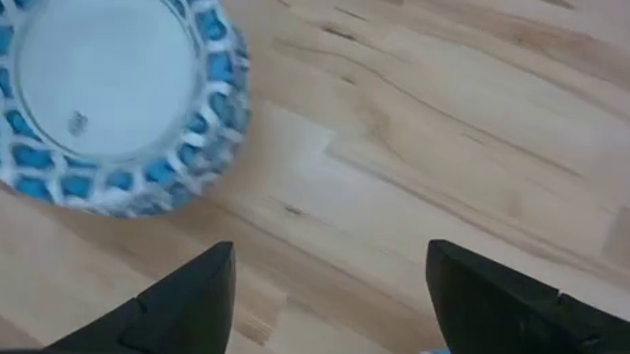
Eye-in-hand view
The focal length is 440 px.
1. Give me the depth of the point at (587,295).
It's about 32.3 centimetres away.
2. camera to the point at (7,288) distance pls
Somewhere near 34.6 centimetres.
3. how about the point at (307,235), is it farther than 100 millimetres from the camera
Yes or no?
yes
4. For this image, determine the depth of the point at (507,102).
It's about 35.7 centimetres away.
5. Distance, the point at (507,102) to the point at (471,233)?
Straight line: 10.9 centimetres.
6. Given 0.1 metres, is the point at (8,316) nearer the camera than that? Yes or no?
no
